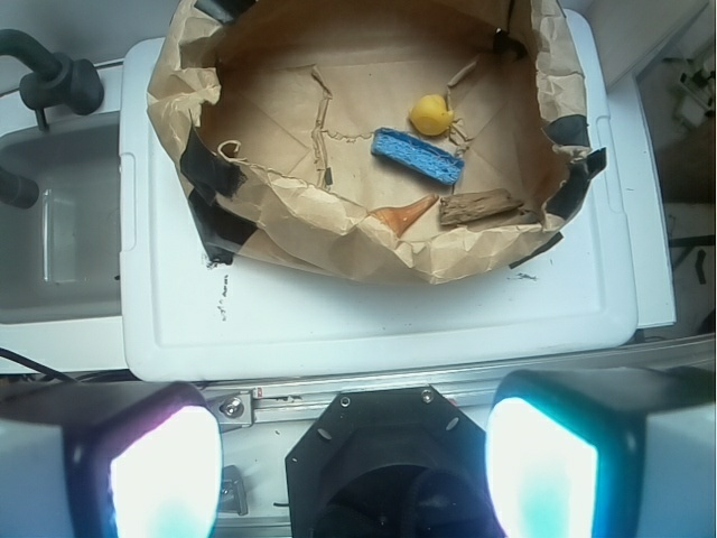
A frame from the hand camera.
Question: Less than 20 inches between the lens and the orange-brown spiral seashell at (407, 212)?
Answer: Yep

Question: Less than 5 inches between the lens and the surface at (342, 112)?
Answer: Nope

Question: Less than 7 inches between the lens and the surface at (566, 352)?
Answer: Nope

